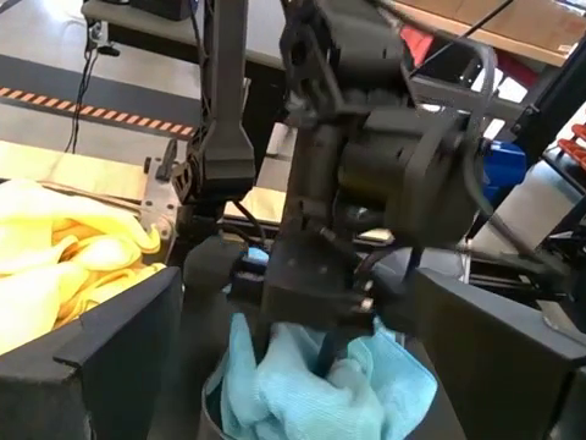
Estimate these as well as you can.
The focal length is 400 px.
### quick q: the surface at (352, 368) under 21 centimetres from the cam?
no

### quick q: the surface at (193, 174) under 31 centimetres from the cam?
no

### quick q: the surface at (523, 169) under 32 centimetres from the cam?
no

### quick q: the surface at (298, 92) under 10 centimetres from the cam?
no

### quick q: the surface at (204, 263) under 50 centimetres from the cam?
yes

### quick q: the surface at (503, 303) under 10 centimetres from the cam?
yes

